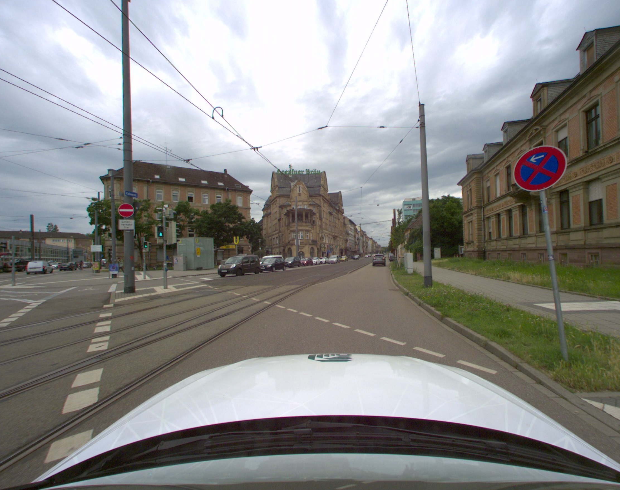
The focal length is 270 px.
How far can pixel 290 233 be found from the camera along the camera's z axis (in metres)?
67.4

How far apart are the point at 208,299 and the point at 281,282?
5.99 metres

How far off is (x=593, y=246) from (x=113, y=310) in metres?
22.5

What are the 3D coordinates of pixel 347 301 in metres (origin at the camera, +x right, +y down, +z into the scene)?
(1.22, 1.81, 8.59)

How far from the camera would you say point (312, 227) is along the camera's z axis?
68369mm

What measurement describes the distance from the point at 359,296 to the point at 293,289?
366cm

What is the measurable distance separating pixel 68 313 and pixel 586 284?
637 inches

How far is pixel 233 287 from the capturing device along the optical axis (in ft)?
46.0

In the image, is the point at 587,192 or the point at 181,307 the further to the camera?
the point at 587,192

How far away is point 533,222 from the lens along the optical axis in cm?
2049

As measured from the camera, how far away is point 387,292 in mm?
10635

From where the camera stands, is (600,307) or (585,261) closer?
(600,307)

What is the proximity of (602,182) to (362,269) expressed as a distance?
1885cm

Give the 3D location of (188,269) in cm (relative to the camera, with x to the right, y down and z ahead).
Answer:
(-1517, 306, 3477)

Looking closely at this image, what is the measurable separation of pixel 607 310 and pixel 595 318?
3.62 ft

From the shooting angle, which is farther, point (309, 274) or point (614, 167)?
point (309, 274)

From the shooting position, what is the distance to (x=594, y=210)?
48.7 ft

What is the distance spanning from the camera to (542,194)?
18.2 m

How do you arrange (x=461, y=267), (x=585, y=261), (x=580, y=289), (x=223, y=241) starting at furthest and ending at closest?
(x=223, y=241), (x=461, y=267), (x=585, y=261), (x=580, y=289)

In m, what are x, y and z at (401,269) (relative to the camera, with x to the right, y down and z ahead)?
(7.84, 2.11, 22.64)

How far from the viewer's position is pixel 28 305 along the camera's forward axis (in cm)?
963

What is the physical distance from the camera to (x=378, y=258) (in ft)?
119

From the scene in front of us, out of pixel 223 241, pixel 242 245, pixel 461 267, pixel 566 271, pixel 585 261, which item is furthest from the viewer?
pixel 242 245
